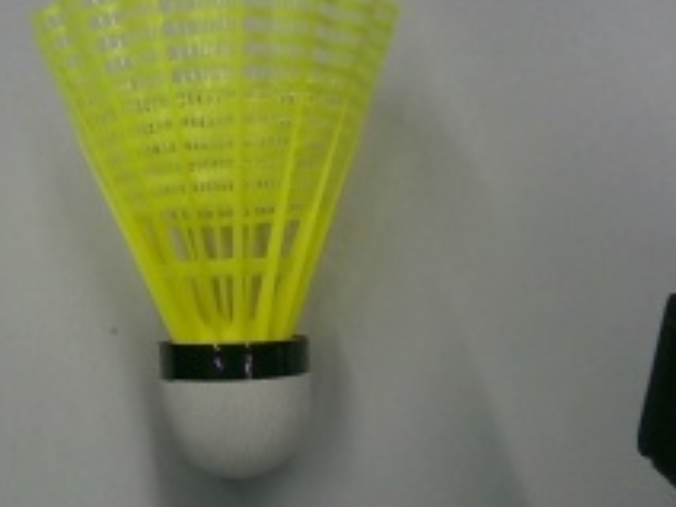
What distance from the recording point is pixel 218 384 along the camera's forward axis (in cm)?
11.0

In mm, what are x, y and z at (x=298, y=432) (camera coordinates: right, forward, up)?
(-7, 117, -30)

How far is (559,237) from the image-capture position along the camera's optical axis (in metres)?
0.148

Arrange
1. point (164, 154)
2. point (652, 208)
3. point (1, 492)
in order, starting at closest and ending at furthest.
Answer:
1. point (164, 154)
2. point (1, 492)
3. point (652, 208)

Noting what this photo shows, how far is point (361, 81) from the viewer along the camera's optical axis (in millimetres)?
117

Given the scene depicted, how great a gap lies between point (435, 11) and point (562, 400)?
0.090 m

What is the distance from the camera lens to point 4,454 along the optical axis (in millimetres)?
128

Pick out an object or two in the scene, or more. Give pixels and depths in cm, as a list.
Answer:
- shuttlecock (234, 243): 11.0 cm

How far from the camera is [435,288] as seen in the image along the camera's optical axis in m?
0.143

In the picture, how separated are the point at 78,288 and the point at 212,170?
0.053 m

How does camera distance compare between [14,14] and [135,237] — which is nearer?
[135,237]

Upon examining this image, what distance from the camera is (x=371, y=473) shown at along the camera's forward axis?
0.131 m

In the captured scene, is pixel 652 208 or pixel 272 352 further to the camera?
pixel 652 208

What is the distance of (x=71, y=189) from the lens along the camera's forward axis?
147 millimetres

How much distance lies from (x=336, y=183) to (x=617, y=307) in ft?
0.207

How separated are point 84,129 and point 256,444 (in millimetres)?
59

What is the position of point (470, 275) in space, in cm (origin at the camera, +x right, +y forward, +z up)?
(2.6, 14.4, -0.5)

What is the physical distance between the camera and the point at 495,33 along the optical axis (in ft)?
0.534
